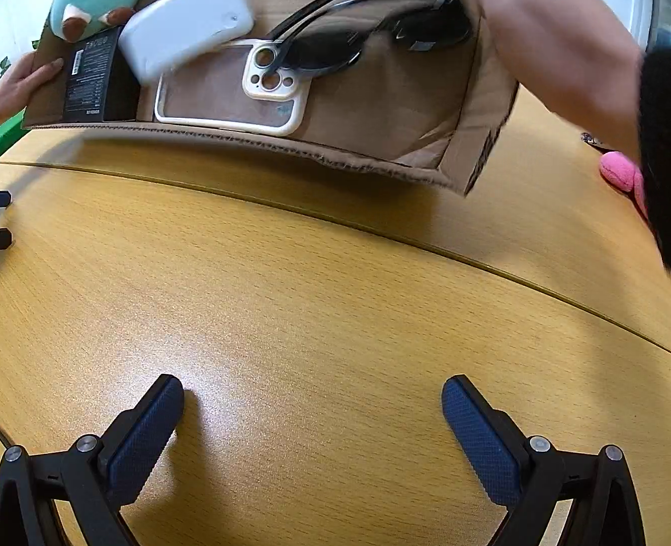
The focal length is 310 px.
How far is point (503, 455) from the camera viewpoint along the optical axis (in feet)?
0.204

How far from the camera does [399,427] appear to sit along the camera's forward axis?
0.113 m

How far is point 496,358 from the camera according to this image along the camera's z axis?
0.133m

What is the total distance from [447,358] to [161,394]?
12.0cm

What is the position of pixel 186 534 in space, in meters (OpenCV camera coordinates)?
(-0.055, 0.101, 0.077)

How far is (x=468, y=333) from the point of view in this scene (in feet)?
0.464

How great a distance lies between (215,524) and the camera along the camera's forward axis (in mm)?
82

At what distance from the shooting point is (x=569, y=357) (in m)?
0.134

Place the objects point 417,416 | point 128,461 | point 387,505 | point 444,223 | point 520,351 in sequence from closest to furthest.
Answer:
point 128,461 < point 387,505 < point 417,416 < point 520,351 < point 444,223

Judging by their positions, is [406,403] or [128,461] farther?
[406,403]

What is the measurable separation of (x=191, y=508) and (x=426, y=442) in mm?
98

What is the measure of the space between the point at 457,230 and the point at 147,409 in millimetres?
186

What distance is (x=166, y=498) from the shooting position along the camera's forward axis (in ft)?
0.278

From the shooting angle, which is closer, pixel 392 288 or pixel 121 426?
pixel 121 426

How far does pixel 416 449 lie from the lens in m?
0.107

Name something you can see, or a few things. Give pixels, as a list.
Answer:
- power bank (189, 23)
- phone case (228, 95)

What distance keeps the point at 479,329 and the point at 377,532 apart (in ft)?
0.347

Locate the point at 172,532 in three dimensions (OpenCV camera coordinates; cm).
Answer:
(-6.2, 10.1, 7.6)
